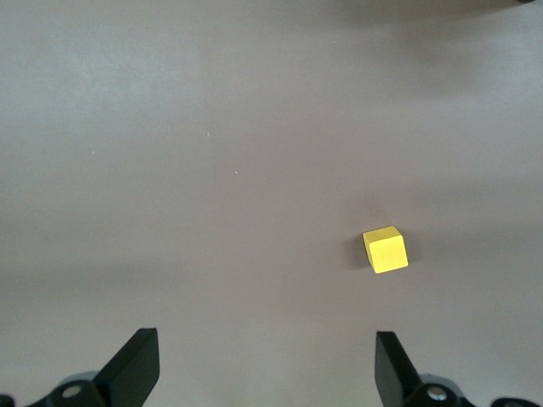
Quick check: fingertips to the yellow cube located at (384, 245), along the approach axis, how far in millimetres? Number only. 357
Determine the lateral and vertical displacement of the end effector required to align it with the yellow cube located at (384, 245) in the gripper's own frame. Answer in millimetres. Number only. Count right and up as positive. (141, -37)
